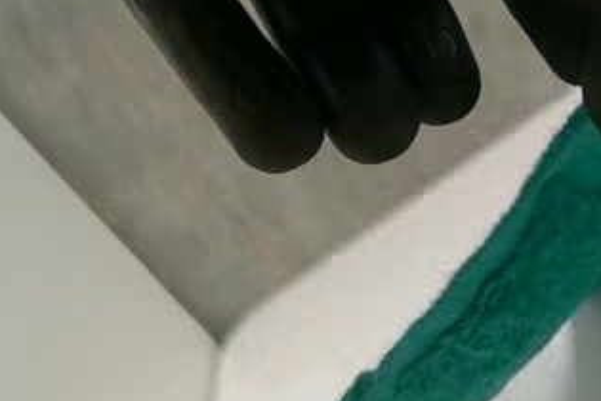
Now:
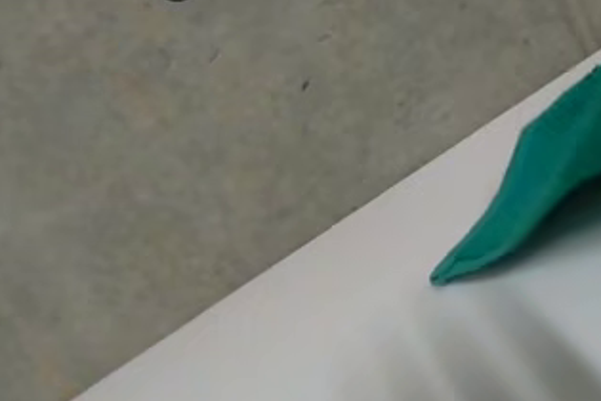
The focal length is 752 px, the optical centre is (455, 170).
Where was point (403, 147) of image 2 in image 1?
[549, 77]
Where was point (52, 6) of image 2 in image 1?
out of view
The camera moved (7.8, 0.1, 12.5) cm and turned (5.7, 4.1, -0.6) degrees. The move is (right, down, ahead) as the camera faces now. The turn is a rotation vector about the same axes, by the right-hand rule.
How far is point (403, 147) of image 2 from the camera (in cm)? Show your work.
Match in image 1: (549, 77)
Lens distortion: small
With the camera's turn undone = (549, 77) rotated by (-5.7, -4.1, 0.6) degrees = (495, 153)
Parallax in x = 495 - 403 = 92 px
Pixels from centre = 495 - 455 = 40 px
Depth = (focal length × move right - pixels from centre × move ahead) / parallax = (752 × 7.8 - 40 × 12.5) / 92 = (5865.6 - 500) / 92 = 5365.6 / 92 = 58.3 cm
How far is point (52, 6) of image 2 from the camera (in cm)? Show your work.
Match in image 1: out of view, so can't triangulate
Depth ≈ 48.7 cm
